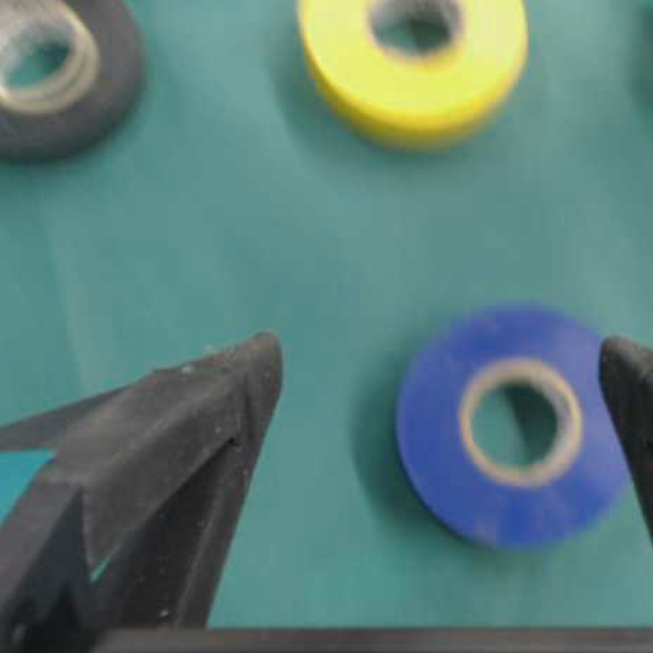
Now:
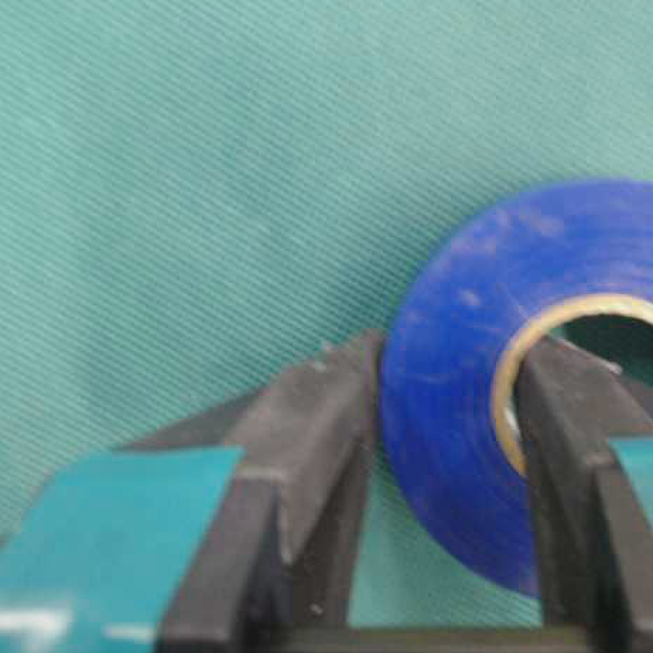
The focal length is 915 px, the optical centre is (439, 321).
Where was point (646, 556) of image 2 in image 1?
on the gripper
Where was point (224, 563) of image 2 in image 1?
on the gripper
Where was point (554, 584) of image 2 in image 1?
on the gripper
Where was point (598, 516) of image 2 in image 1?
on the gripper
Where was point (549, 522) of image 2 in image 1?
on the gripper
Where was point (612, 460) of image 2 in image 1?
on the gripper
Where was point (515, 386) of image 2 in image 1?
moved
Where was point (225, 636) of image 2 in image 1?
on the gripper
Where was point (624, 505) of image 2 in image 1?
on the gripper
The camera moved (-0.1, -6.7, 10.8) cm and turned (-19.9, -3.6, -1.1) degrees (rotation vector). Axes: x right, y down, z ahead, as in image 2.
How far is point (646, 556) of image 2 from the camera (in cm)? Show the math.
In image 1: it moves with the camera, so can't triangulate
Estimated depth ~ 7.8 cm
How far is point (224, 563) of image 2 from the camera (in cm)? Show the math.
In image 1: it moves with the camera, so can't triangulate
Estimated depth ~ 7.9 cm
